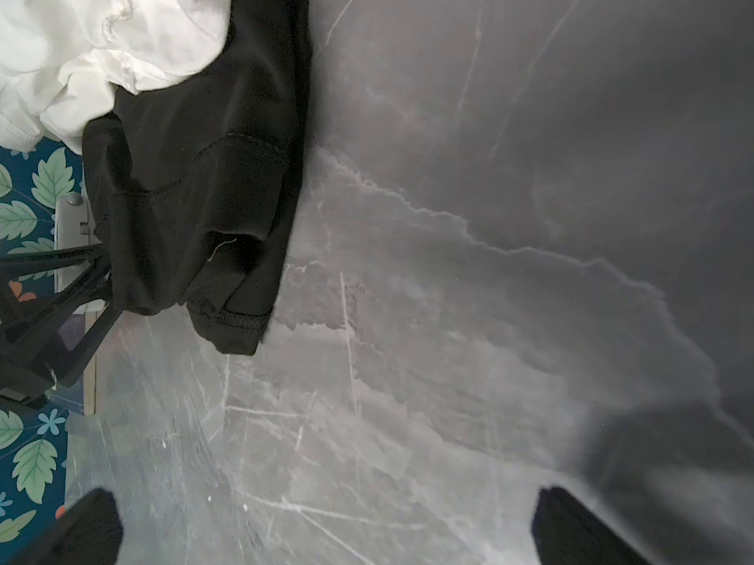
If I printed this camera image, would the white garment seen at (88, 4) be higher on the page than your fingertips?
yes
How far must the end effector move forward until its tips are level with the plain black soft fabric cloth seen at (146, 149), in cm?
16
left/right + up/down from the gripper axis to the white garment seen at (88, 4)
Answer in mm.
left: 117, up: 103
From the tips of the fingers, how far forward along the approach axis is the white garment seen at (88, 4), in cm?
19
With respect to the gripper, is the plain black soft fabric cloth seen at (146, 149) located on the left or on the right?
left
